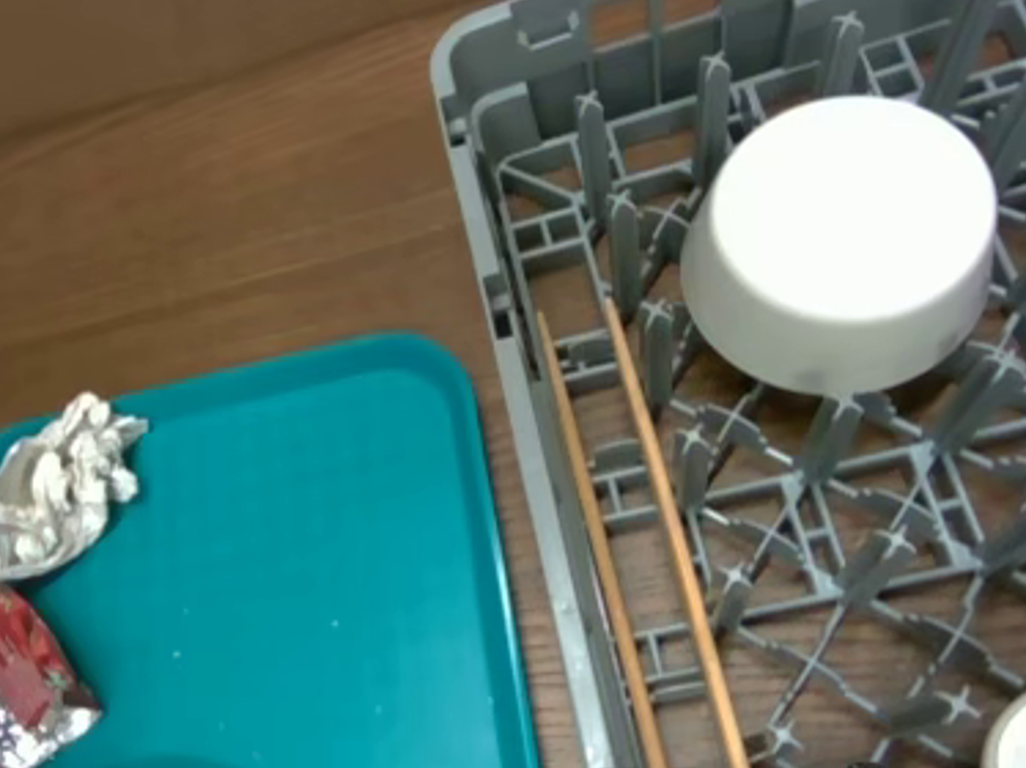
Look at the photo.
Query: If the screen darkens row by row starting at the bottom, which of the crumpled wrapper or the red packet seen at <1, 667> goes dark first?
Result: the red packet
Query: Would pulling the crumpled wrapper to the left bring it closer to the centre of the photo?
Result: no
